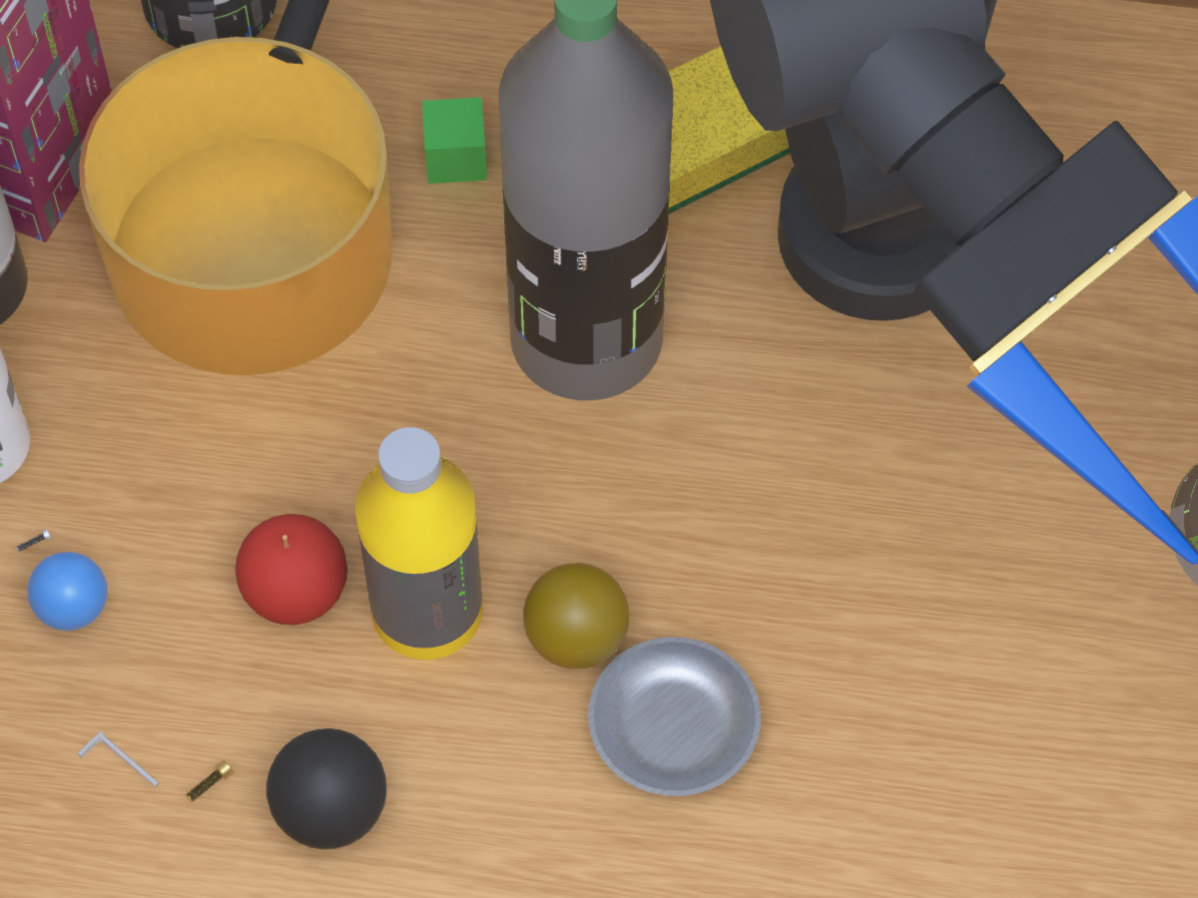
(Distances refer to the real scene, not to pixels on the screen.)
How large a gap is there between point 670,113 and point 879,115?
0.205 meters

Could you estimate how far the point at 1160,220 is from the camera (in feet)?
4.066

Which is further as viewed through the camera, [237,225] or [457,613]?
[237,225]

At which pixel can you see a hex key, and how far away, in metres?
(120,753), 1.491 metres

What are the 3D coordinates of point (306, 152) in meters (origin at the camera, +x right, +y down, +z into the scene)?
(-0.173, -0.176, 1.677)

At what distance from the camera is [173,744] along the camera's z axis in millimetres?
1498

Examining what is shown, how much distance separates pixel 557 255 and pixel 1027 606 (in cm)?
32.3

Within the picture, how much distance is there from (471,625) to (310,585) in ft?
0.295

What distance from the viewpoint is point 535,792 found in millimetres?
1485

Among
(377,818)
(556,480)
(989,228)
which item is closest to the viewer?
(989,228)

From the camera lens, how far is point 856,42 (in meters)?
1.216

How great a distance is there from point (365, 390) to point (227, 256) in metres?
0.121

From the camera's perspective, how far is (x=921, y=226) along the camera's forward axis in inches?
62.69

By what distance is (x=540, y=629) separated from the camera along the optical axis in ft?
4.865

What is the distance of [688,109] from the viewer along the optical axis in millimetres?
1653

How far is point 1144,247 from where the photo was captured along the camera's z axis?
165.1 cm

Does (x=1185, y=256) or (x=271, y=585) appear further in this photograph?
(x=271, y=585)

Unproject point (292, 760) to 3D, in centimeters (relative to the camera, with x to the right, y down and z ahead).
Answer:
(-15.6, 15.8, 143.1)
